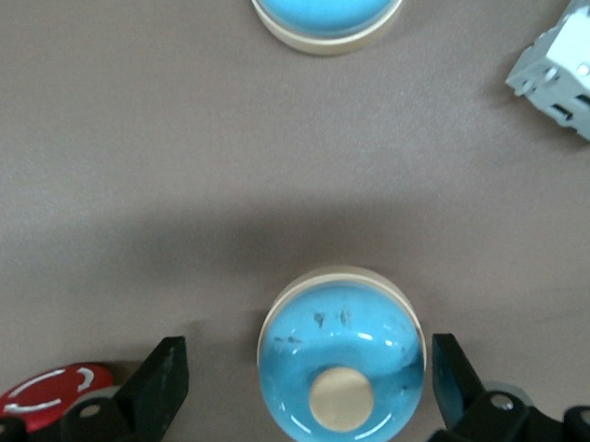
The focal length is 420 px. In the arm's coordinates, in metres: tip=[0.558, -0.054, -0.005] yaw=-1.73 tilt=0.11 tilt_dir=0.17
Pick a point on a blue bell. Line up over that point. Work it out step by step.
Blue bell: pixel (343, 357)
Where the gripper would land: (309, 343)
Gap right in the picture ≈ 0.013 m
Gap up in the picture ≈ 0.007 m (measured parallel to the ground, though from here the point appears below the landing spot)
Picture right, in the arm's axes = (cos(yaw), sin(yaw)) = (cos(-1.73), sin(-1.73)) = (-0.159, -0.987)
Picture up, in the arm's axes = (-sin(yaw), cos(yaw)) = (0.987, -0.159)
Move = gap right × picture right + gap up × picture up = 0.013 × (-0.159, -0.987) + 0.007 × (0.987, -0.159) = (0.005, -0.014) m
New position = tip + move = (0.558, -0.054) + (0.005, -0.014) = (0.563, -0.068) m
Length of the move = √(0.005² + (-0.014)²) = 0.015 m
Lined up before moving (within 0.02 m)? 0.015 < 0.02, so yes
